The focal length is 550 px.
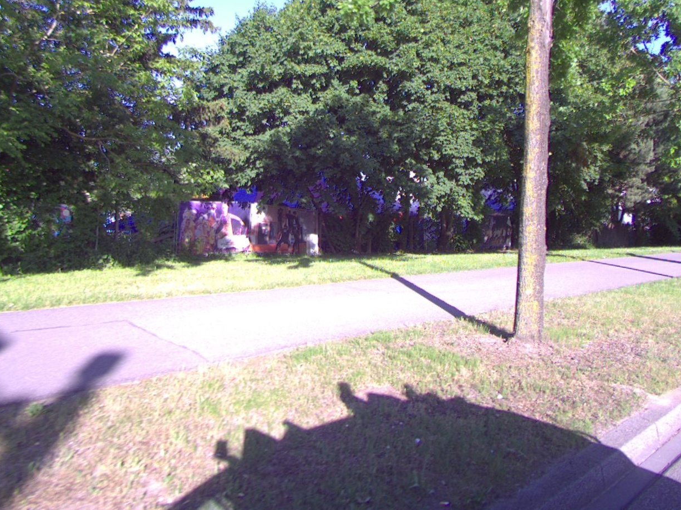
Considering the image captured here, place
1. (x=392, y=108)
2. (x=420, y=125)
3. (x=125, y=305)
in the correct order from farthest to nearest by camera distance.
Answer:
(x=392, y=108), (x=420, y=125), (x=125, y=305)

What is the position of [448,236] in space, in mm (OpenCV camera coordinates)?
(5286, -950, 28280)

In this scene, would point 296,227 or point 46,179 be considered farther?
point 296,227

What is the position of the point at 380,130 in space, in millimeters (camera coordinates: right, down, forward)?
(1359, -4223, 19417)

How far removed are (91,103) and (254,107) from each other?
21.3ft

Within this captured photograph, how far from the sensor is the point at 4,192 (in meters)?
12.2

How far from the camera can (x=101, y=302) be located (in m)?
7.01

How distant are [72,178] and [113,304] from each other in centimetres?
807

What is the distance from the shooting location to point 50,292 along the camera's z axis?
7.24 meters

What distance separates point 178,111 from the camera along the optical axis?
45.1 feet

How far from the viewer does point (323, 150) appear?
1734cm

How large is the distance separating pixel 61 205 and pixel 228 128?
7.30 metres

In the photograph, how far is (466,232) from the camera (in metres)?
28.9

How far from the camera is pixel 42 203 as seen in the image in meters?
12.9

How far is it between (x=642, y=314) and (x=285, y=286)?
17.3 feet

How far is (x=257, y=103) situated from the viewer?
57.5ft

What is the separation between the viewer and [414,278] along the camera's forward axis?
11300mm

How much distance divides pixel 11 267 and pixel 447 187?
13.9 m

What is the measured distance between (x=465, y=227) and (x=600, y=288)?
1864cm

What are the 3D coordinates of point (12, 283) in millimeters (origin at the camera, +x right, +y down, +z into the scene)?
(-5581, 493, 8837)

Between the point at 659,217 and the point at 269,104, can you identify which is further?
the point at 659,217

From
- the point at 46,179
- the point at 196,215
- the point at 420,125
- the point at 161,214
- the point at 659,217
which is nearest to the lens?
the point at 46,179

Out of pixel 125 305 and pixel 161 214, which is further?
pixel 161 214
